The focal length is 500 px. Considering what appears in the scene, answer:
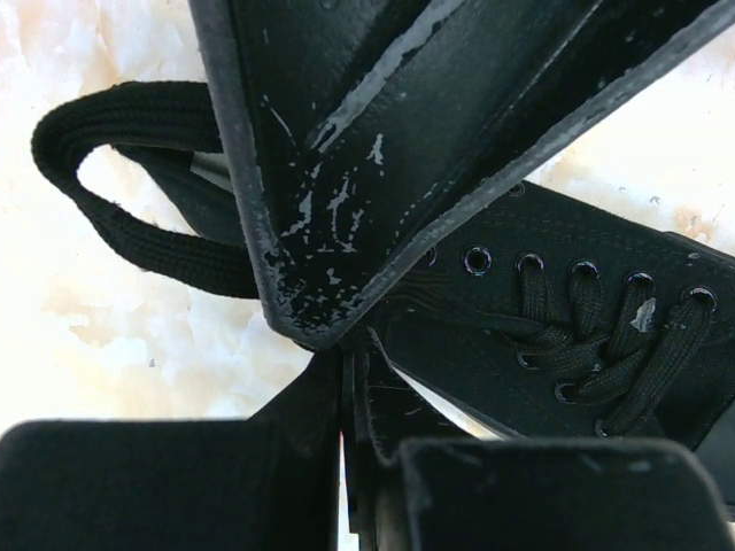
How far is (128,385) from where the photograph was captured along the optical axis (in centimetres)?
22.9

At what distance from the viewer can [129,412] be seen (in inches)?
9.08

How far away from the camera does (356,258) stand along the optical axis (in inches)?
2.97

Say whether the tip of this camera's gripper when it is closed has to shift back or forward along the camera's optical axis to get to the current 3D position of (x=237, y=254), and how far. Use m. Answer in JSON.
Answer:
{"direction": "back", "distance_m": 0.062}

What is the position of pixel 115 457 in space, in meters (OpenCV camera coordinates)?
(-0.017, 0.012, 0.033)

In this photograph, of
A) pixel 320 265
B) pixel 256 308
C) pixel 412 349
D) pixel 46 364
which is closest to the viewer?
pixel 320 265

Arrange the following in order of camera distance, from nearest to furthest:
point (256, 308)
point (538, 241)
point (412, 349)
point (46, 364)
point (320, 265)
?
1. point (320, 265)
2. point (538, 241)
3. point (412, 349)
4. point (256, 308)
5. point (46, 364)

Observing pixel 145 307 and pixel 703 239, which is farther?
pixel 145 307

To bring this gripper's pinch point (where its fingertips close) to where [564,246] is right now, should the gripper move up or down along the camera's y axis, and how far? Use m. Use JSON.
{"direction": "up", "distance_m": 0.028}

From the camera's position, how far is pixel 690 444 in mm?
151

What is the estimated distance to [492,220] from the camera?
15.0 centimetres

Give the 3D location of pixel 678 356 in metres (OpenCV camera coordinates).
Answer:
(0.089, 0.023, 0.144)

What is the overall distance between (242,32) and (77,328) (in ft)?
0.736

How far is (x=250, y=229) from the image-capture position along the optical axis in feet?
0.226

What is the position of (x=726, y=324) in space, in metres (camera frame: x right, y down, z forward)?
(0.102, 0.014, 0.144)

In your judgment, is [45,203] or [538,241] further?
[45,203]

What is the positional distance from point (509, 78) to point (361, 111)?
19 mm

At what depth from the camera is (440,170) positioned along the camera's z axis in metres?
0.069

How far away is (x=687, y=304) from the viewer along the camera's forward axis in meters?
0.144

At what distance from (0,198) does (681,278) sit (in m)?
0.287

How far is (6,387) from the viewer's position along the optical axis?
242mm

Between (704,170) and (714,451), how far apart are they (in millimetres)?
98

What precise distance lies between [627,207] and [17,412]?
0.294m

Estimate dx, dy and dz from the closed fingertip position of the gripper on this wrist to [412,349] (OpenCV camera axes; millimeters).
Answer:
(20, 6, 22)

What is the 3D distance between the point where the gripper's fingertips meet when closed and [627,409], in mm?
85

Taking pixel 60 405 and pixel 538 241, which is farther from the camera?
pixel 60 405

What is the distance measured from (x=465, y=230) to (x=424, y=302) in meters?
0.025
